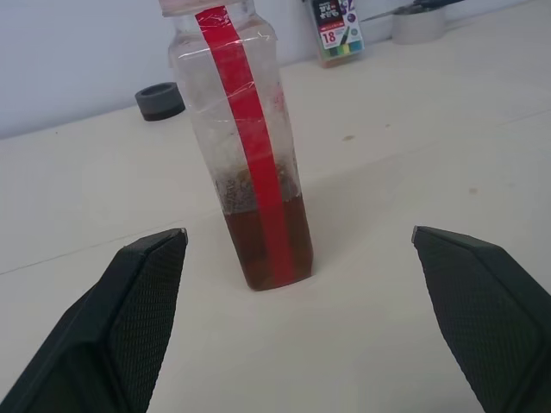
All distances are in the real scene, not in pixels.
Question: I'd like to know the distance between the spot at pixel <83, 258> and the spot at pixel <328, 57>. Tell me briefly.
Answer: Roughly 45.7 centimeters in a straight line.

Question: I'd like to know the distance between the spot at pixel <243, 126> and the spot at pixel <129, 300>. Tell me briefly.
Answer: Roughly 10.3 centimeters in a straight line.

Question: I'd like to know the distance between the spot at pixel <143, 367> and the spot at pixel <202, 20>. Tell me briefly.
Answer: Roughly 12.7 centimeters in a straight line.

